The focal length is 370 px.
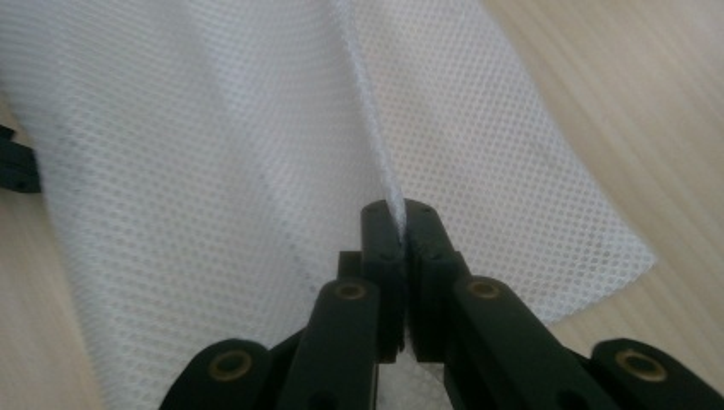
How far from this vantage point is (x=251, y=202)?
0.17 meters

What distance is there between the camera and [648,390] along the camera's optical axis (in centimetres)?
5.0

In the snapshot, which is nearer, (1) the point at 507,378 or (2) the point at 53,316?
(1) the point at 507,378

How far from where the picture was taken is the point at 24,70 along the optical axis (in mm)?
161

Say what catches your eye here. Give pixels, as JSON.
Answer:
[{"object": "mesh", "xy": [256, 144]}]

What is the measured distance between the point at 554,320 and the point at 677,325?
63 mm

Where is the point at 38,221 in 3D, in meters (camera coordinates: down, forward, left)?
(0.007, 0.162, 0.142)

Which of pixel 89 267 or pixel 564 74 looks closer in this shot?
pixel 89 267

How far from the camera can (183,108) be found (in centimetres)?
17.3

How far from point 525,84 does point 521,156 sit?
0.04m

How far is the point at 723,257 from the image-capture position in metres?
0.17

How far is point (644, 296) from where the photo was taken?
16.7 cm

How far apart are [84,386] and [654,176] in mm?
270

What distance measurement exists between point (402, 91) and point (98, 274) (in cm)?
14.7

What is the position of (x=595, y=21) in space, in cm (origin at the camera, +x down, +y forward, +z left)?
(-9.6, 19.2, -12.2)

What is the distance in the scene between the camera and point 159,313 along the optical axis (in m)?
0.14

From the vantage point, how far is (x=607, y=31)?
7.53 inches

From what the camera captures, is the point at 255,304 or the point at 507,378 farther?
the point at 255,304
